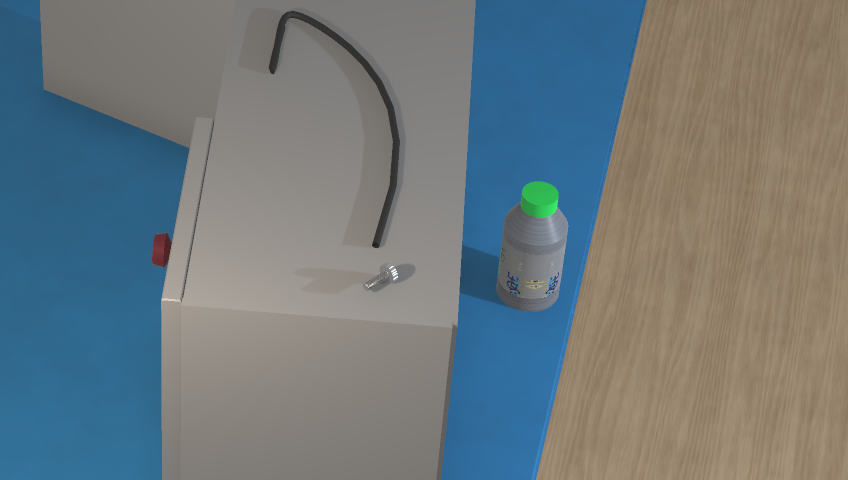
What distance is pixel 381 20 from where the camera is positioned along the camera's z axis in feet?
6.47

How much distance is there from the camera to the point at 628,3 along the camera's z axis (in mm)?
2395

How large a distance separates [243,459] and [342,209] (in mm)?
198

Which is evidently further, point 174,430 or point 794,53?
point 794,53

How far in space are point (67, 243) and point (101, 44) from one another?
19.0cm

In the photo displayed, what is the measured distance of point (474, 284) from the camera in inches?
82.02

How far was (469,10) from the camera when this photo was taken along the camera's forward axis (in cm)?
199.1

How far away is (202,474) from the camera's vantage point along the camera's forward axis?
1.83 metres

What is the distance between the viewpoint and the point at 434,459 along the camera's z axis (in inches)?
71.09

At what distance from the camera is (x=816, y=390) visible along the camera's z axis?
320.2 cm

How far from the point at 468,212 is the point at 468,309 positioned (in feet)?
0.40

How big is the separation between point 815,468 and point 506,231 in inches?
46.85

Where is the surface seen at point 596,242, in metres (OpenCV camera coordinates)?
(0.236, 0.003, 3.386)

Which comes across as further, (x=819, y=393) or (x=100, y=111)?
(x=819, y=393)

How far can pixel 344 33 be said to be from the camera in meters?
1.96

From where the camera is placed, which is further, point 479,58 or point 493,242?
point 479,58

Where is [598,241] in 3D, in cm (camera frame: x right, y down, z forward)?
(23.9, 0.2, 338.8)
